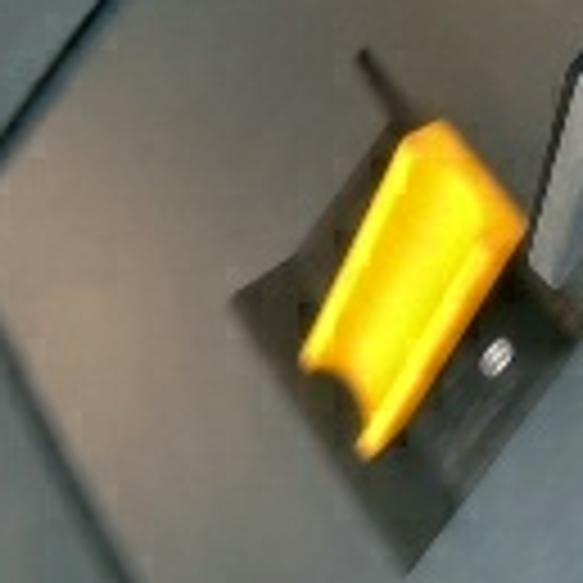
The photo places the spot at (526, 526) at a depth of 314 mm.
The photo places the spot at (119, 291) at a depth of 394 mm.
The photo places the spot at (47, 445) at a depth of 400 mm.
